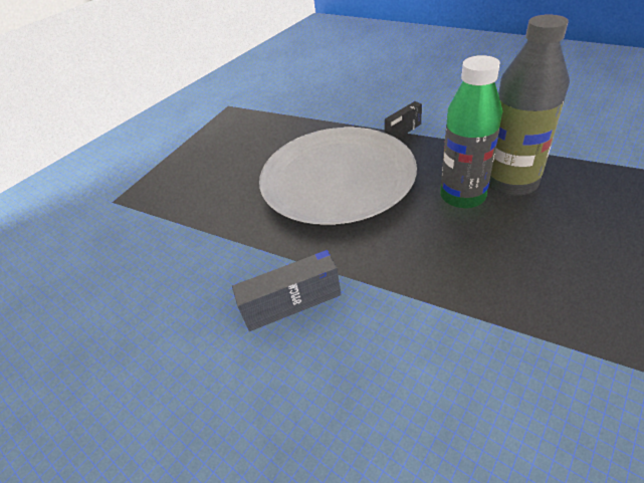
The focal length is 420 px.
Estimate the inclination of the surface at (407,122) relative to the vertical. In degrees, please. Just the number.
0
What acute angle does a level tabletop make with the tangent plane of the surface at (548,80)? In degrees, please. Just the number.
65
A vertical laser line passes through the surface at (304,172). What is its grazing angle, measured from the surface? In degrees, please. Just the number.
90
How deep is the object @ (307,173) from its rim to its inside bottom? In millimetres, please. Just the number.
12
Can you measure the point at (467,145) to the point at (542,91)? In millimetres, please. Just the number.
75
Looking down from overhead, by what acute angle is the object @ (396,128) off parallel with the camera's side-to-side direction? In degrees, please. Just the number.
40
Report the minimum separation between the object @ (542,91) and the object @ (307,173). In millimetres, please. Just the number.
75
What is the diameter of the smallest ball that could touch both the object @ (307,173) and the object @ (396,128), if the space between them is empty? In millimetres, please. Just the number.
5
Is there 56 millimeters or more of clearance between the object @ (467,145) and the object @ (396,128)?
yes
